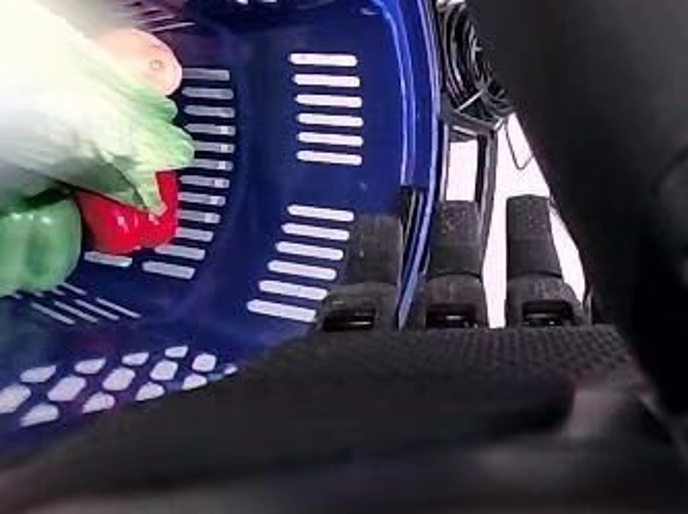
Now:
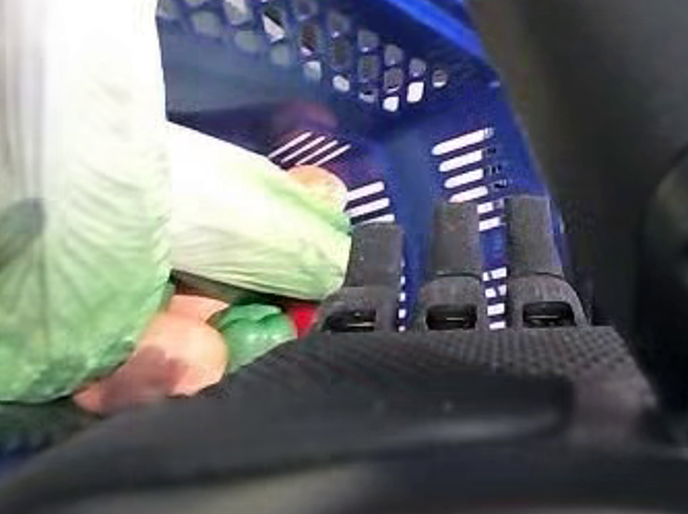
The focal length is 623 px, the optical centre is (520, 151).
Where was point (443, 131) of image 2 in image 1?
[304, 42]
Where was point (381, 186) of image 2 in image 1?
[224, 75]
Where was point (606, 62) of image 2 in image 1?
on the gripper
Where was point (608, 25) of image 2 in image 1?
on the gripper
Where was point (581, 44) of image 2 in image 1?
on the gripper
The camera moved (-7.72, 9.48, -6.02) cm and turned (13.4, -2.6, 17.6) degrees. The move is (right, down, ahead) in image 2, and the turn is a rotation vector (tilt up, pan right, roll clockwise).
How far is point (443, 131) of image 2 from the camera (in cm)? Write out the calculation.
Match in image 1: (304, 42)
Lens distortion: small
Corrected for the turn = (304, 42) rotated by (-13.4, 2.6, -17.6) degrees = (335, 252)
Parallax in y = 252 − 131 = 121 px
Pixels from centre = 252 − 151 = 101 px
Depth = (focal length × move down − pixels from centre × move ahead) / parallax = (623 × 9.48 − 101 × (-6.02)) / 121 = (5906.04 − (-608.02)) / 121 = 6514.06 / 121 = 53.8 cm
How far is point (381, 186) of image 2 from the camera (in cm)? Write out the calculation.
Match in image 1: (224, 75)
Lens distortion: small
Corrected for the turn = (224, 75) rotated by (-13.4, 2.6, -17.6) degrees = (267, 308)
Parallax in y = 308 − 186 = 122 px
Pixels from centre = 308 − 151 = 157 px
Depth = (focal length × move down − pixels from centre × move ahead) / parallax = (623 × 9.48 − 157 × (-6.02)) / 122 = (5906.04 − (-945.14)) / 122 = 6851.18 / 122 = 56.2 cm
